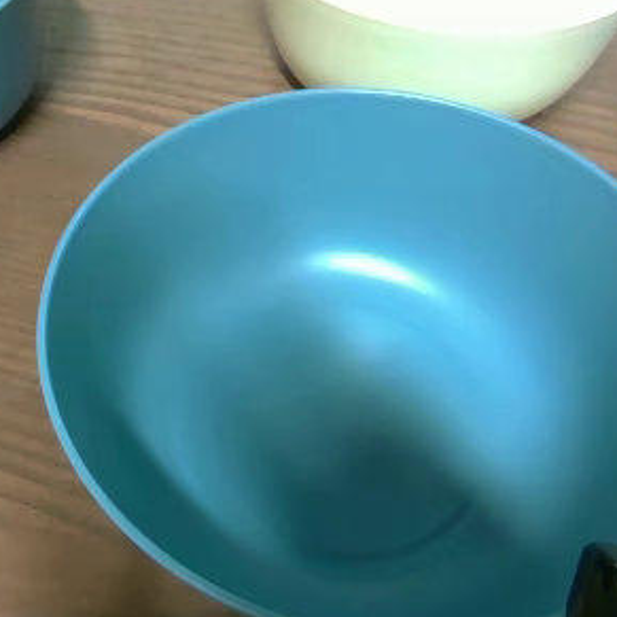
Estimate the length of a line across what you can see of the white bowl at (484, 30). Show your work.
Real size ~ 13.0 cm
Edges: (274, 38), (609, 38)
Apparent size = 609 - 274 = 335 px
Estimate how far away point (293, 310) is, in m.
0.242
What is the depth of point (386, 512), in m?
0.201
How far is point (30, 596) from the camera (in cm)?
19.3
